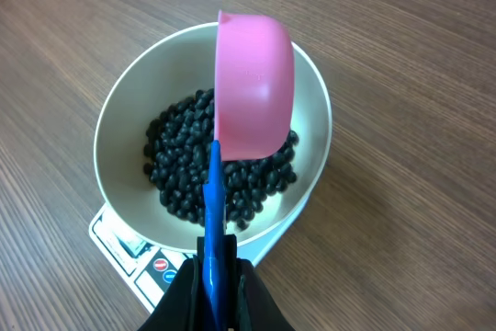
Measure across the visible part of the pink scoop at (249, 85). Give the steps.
Actual size ~ 3.7 cm
Endpoints: (215, 85), (293, 85)
Apparent size = 293 - 215 = 78 px
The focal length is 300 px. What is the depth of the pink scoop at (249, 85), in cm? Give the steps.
Depth = focal length * actual size / apparent size = 300 * 3.7 / 78 = 14.2 cm
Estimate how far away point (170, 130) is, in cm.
25.6
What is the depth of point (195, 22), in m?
0.365
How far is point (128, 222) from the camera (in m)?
0.200
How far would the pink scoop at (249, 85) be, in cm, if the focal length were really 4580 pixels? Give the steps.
Depth = focal length * actual size / apparent size = 4580 * 3.7 / 78 = 217.3 cm
